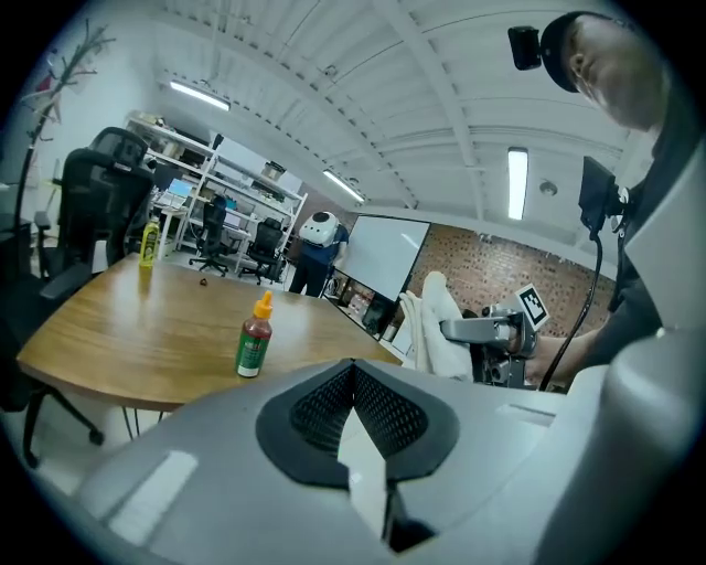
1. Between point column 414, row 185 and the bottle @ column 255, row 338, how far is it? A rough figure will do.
About 3.7 meters
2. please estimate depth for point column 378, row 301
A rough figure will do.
About 3.1 meters
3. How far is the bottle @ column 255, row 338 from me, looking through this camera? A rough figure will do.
About 0.3 meters
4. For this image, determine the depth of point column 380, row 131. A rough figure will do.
About 2.0 meters
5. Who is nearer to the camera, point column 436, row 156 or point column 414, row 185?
Point column 436, row 156
